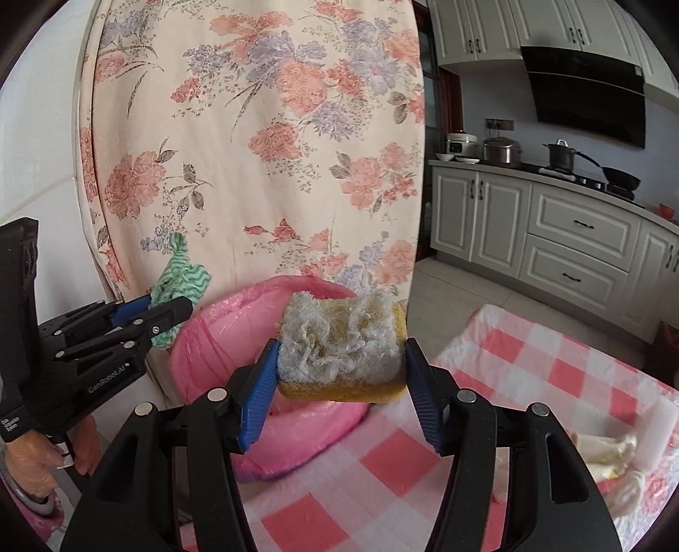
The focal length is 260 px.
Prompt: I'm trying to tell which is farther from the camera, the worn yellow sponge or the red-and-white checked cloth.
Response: The red-and-white checked cloth is the more distant one.

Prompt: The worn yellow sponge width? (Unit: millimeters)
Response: 55 millimetres, roughly.

